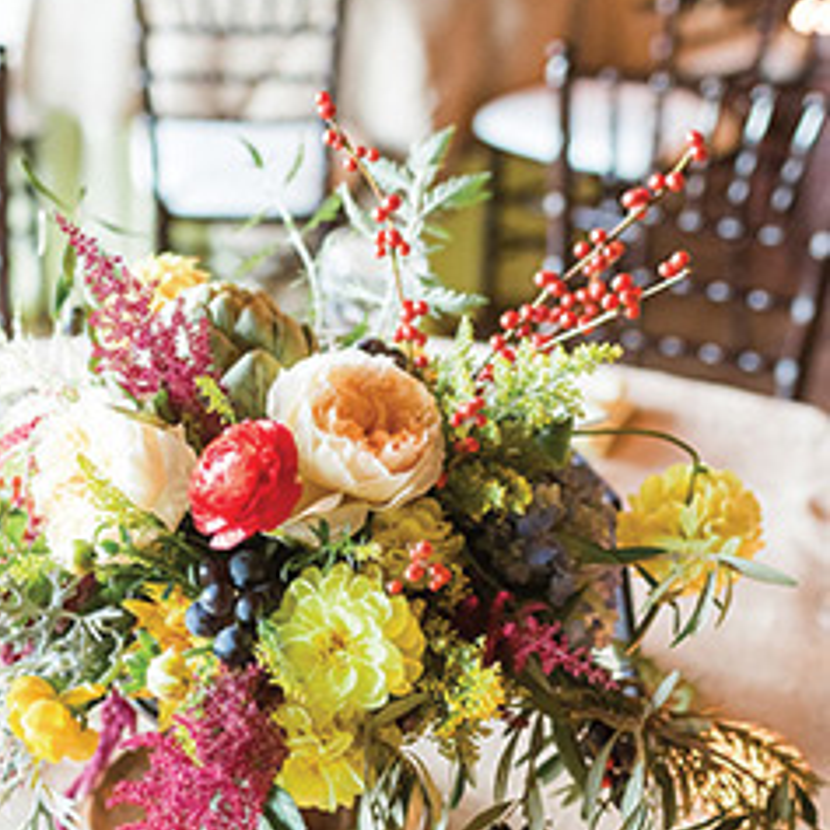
1. Depth estimate for the pink astilbe sprig @ (141, 334), please. Give it in millimetres.
911
2. how far away is the artichoke @ (250, 341) from the camera in this shot
Give it in millimetres.
955
3. between the spot at (740, 642) and the spot at (548, 688) which is further from camera
spot at (740, 642)
4. How far from the camera would you say the spot at (92, 600) is? Give it in millimetres.
947
5. Can you tell how far the spot at (534, 436) is from the camera? Give it in millimetres.
943
6. Estimate the real-world distance between the artichoke @ (250, 341) and the pink astilbe sprig @ (141, 334). Give it in millimetres.
61
